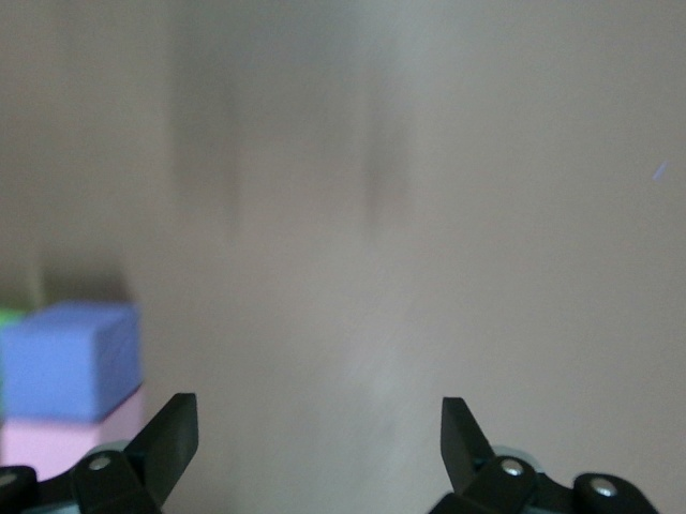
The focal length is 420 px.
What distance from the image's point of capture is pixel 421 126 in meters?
0.289

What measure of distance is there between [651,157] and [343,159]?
0.718 feet

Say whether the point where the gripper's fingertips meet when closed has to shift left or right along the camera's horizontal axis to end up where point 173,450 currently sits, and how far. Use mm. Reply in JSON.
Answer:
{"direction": "left", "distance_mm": 44}

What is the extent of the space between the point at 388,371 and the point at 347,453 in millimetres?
76

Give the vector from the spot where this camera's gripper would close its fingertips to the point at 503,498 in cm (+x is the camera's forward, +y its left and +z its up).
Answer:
(-7.4, -4.5, 1.0)

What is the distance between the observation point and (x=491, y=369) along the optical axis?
317 millimetres

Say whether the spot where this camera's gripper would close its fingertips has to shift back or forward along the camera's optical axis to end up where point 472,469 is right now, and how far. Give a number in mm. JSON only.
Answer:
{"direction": "back", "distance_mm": 49}

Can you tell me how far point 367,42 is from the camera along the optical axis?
0.921ft

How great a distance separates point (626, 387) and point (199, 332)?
0.330 meters

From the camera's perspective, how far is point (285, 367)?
31.5cm

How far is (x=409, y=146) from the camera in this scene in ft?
0.955

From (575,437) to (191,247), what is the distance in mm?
330

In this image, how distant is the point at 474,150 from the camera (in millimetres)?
292

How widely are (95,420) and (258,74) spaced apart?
253 millimetres

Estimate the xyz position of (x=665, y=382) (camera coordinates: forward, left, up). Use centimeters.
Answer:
(31.9, -24.7, -9.4)

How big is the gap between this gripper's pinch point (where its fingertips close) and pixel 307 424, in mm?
172

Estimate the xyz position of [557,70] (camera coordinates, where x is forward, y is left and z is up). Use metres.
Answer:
(0.283, -0.146, 0.132)

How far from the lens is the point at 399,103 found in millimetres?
287

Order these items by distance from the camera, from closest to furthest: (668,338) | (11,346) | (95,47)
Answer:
(11,346) → (95,47) → (668,338)

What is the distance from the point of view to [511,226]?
300 millimetres

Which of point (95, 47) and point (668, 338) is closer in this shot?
point (95, 47)

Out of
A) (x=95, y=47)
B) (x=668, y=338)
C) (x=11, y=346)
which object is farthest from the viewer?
(x=668, y=338)

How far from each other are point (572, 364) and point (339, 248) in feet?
0.657

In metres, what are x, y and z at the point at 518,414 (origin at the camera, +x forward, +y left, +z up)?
(0.323, -0.134, -0.120)

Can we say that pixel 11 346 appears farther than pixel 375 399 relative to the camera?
No

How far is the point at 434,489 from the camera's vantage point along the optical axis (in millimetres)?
332
